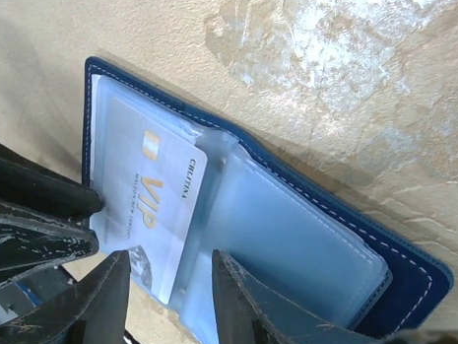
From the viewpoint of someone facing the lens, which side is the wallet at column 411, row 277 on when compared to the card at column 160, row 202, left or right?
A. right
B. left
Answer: B. left
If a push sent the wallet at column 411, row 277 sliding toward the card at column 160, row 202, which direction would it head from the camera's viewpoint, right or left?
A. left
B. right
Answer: A. left
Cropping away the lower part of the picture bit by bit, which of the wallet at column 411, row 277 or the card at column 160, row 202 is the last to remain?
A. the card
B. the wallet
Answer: A. the card
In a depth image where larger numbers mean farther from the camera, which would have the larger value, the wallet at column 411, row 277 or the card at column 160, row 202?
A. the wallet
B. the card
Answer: B. the card
